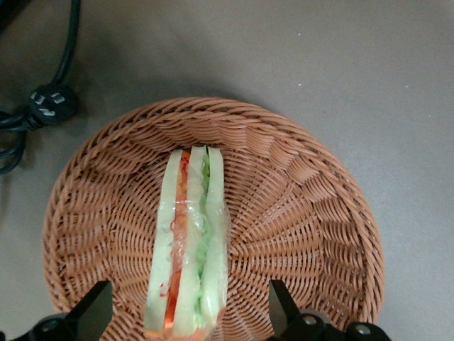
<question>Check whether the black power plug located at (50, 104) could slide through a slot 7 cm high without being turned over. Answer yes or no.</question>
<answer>yes</answer>
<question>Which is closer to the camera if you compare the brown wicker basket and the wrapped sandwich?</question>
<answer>wrapped sandwich</answer>
